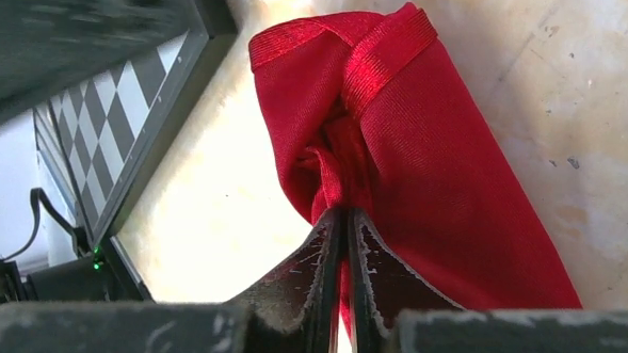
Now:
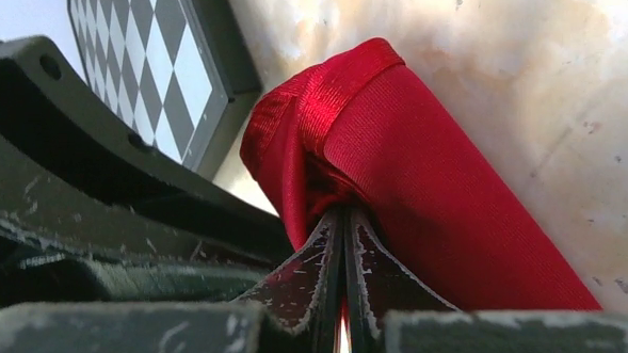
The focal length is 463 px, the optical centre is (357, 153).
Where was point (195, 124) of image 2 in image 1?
[168, 69]
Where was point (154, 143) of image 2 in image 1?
[115, 99]
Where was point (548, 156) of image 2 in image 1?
[514, 60]
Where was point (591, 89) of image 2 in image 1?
out of view
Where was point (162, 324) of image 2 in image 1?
on the gripper
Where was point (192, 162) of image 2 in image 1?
[162, 108]
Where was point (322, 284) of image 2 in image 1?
on the gripper
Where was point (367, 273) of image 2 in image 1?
on the gripper
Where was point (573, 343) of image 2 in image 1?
on the gripper
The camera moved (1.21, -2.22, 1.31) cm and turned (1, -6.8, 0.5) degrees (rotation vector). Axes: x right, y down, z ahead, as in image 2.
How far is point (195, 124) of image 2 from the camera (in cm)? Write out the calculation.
In image 1: (168, 69)
Lens distortion: small
With the camera's turn undone = (168, 69) rotated by (-1, 6.8, -0.5) degrees = (229, 82)
Disparity in y = 82 - 124 = -42 px
Pixels from centre = 82 - 153 = -71 px
Depth = (focal length * move down - pixels from centre * move ahead) / disparity = (463 * (-2.22) - (-71) * 1.31) / (-42) = (-1027.86 - (-93.01)) / (-42) = -934.85 / (-42) = 22.3 cm
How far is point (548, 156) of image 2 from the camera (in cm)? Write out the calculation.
In image 1: (514, 60)
Lens distortion: small
With the camera's turn undone = (514, 60) rotated by (-1, 6.8, -0.5) degrees = (577, 62)
Disparity in y = 62 - 156 = -94 px
Pixels from centre = 62 - 153 = -91 px
Depth = (focal length * move down - pixels from centre * move ahead) / disparity = (463 * (-2.22) - (-91) * 1.31) / (-94) = (-1027.86 - (-119.21)) / (-94) = -908.65 / (-94) = 9.7 cm
